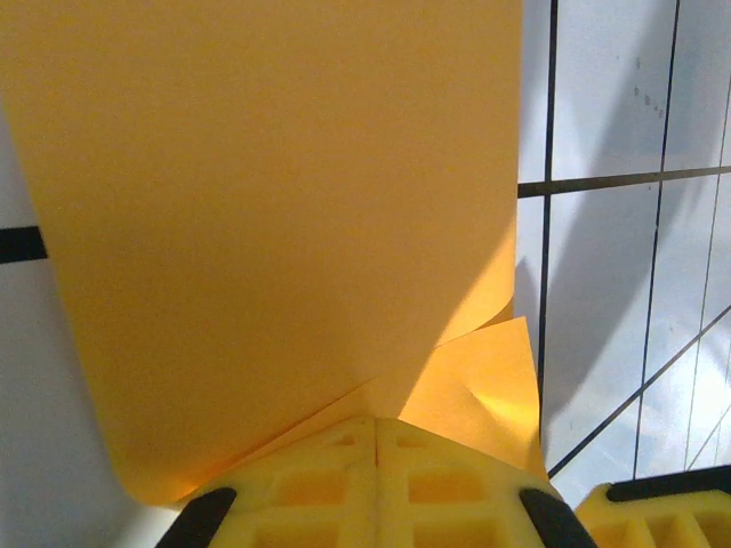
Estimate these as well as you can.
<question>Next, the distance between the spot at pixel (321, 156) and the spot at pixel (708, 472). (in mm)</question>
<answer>Around 125 millimetres.</answer>
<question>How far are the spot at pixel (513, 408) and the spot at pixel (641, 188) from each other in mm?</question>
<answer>Around 114 millimetres.</answer>
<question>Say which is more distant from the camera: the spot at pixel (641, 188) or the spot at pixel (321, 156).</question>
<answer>The spot at pixel (641, 188).</answer>
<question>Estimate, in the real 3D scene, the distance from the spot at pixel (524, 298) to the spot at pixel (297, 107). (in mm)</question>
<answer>Around 89 millimetres.</answer>
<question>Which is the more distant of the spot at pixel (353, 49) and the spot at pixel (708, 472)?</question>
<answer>The spot at pixel (708, 472).</answer>
